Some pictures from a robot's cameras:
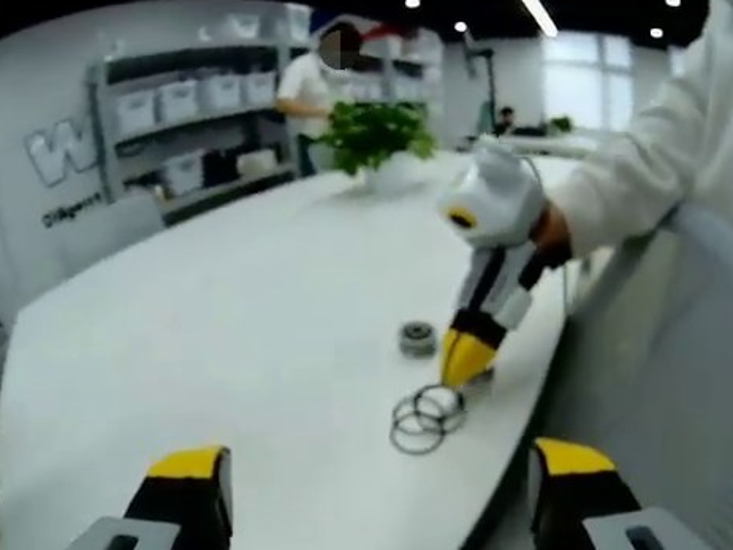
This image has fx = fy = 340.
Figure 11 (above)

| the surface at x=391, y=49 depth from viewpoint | 10.5 ft |
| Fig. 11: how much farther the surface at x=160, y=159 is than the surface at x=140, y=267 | 5.0 ft |
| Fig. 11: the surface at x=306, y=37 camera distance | 7.9 ft |
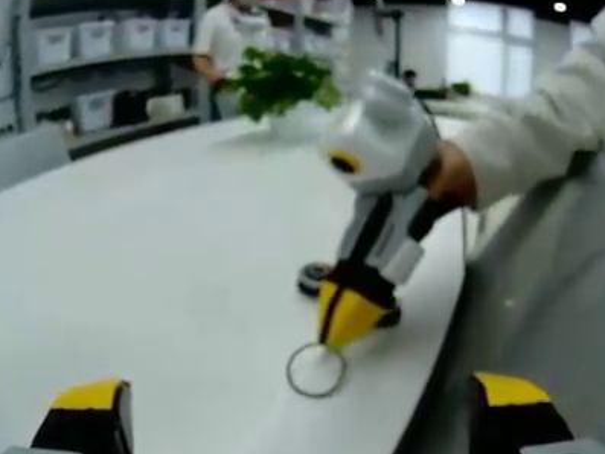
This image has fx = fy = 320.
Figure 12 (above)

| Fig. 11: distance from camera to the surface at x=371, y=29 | 11.4 ft |
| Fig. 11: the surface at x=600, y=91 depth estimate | 11.5 ft |
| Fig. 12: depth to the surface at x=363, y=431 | 0.6 ft |
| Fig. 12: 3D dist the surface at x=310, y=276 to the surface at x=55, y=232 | 1.5 ft |
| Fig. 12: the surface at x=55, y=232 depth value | 1.4 ft |
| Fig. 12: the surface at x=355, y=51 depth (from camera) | 15.9 ft |
